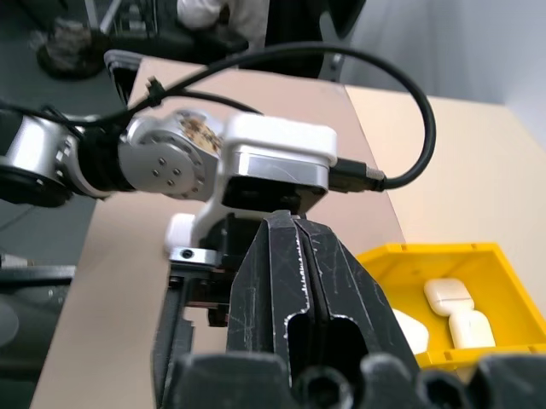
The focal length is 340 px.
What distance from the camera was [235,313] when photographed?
0.06 metres

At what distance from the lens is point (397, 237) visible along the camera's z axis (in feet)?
1.43

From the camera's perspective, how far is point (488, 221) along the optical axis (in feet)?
1.62

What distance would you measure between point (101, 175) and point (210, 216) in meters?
0.13

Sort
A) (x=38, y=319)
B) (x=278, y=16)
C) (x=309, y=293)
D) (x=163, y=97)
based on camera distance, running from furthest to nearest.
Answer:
(x=278, y=16)
(x=38, y=319)
(x=163, y=97)
(x=309, y=293)

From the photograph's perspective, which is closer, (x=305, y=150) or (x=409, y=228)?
(x=305, y=150)

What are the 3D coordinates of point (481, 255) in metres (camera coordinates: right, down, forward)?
(0.235, 0.056, 0.368)

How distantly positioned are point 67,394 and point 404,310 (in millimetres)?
334

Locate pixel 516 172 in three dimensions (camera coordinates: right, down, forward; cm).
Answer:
(44.0, -5.7, 59.1)

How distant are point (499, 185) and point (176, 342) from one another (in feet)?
1.99

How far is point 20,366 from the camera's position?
1.358 feet

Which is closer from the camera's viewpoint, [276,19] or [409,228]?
[409,228]

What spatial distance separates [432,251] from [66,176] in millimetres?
344

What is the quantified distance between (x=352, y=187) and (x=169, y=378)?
0.403 ft

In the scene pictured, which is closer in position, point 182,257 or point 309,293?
point 309,293

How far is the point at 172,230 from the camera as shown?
1.235 ft

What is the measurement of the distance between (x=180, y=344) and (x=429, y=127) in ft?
0.53

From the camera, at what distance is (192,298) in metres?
0.14

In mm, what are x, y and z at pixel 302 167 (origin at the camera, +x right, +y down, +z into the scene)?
(14, -15, 138)

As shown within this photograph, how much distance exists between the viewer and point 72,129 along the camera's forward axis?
24.5cm

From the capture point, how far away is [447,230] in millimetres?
462

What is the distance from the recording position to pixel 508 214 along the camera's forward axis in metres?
0.51

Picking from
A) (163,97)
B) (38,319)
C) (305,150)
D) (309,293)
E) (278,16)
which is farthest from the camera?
(278,16)
